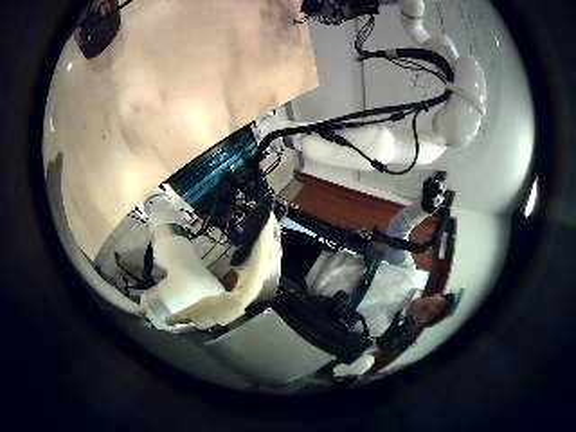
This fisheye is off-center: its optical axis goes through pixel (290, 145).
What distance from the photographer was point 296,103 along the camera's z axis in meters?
1.446

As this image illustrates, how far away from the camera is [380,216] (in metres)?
1.121

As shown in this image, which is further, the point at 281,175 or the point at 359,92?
the point at 281,175

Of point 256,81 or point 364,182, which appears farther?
point 364,182

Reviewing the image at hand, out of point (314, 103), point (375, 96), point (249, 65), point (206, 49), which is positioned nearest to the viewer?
point (206, 49)

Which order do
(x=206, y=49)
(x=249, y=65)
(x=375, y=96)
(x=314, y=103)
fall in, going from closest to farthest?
(x=206, y=49)
(x=249, y=65)
(x=375, y=96)
(x=314, y=103)

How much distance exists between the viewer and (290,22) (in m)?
0.451

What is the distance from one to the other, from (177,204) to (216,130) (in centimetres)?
25.5

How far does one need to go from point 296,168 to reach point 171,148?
70.11 inches

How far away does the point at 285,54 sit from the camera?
0.476m

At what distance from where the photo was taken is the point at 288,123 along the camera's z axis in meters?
0.459

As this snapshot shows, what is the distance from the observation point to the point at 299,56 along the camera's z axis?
541 millimetres

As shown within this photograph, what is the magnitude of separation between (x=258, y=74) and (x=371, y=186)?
61.95 inches

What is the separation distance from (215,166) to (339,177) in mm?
1538

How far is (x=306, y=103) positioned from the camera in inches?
53.61

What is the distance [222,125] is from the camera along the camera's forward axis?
35.6cm

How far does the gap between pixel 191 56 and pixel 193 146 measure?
0.228m

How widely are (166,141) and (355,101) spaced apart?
120.9 centimetres

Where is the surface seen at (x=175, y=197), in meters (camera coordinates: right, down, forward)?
(-0.332, 0.148, 0.303)

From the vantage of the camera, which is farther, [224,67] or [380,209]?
[380,209]

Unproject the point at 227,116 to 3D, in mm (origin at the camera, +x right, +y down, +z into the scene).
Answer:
(-178, -85, 363)

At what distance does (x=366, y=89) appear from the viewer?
36.47 inches

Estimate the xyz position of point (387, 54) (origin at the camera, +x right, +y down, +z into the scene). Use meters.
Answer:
(0.279, -0.261, 0.286)
